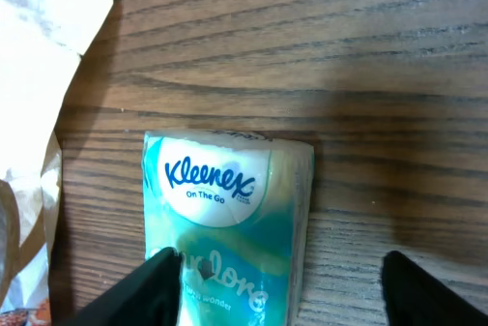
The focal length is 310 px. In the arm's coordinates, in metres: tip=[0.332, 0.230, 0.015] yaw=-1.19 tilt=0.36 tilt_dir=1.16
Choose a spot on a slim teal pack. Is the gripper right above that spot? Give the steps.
Slim teal pack: pixel (227, 180)
Spot straight below the gripper: (289, 265)
Gap right in the picture ~ -0.017 m
Gap up in the picture ~ 0.027 m
Picture right, in the arm's axes = (cos(yaw), sin(yaw)) = (cos(-1.19), sin(-1.19)) = (0.372, -0.928)
Picture up, in the arm's axes = (-sin(yaw), cos(yaw)) = (0.928, 0.372)
Move = gap right * picture right + gap up * picture up = -0.017 * (0.372, -0.928) + 0.027 * (0.928, 0.372) = (0.019, 0.026) m
Goal = tip + move = (0.332, 0.230) + (0.019, 0.026) = (0.351, 0.256) m
Distance to move = sqrt(0.019**2 + 0.026**2) = 0.032 m
Lined up (within 0.02 m)? 0.032 >= 0.02, so no
